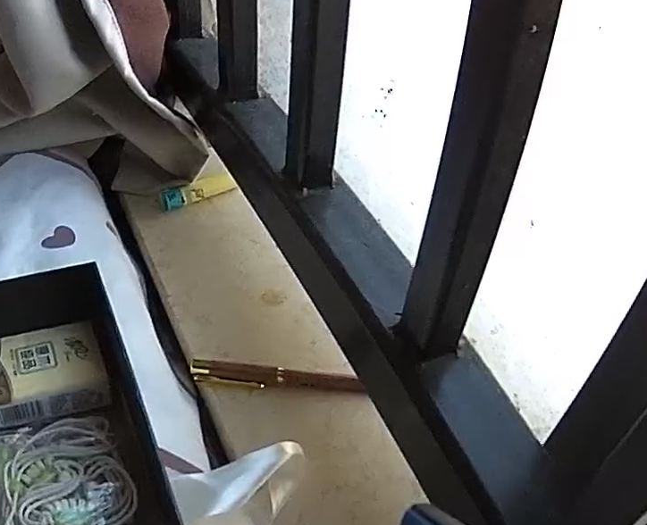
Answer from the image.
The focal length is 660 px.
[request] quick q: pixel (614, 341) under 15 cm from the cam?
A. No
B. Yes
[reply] A
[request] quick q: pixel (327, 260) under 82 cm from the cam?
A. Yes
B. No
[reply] A
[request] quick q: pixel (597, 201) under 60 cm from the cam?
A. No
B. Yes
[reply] B
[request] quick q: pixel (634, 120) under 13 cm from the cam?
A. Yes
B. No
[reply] B
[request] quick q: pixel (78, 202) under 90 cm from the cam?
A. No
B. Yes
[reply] B
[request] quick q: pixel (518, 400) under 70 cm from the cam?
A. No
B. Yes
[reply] B
